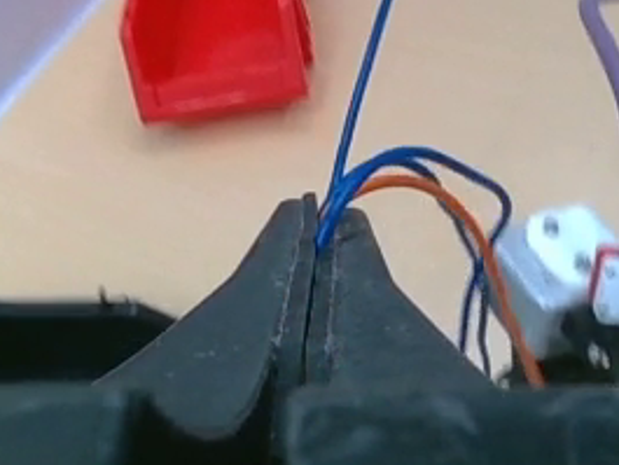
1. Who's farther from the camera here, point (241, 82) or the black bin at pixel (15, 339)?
point (241, 82)
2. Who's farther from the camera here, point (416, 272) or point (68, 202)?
point (68, 202)
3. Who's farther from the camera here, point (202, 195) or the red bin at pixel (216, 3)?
red bin at pixel (216, 3)
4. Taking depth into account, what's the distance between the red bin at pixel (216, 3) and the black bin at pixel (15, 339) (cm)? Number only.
32.3
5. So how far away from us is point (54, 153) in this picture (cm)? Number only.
68.2
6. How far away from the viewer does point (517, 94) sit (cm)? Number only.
61.4
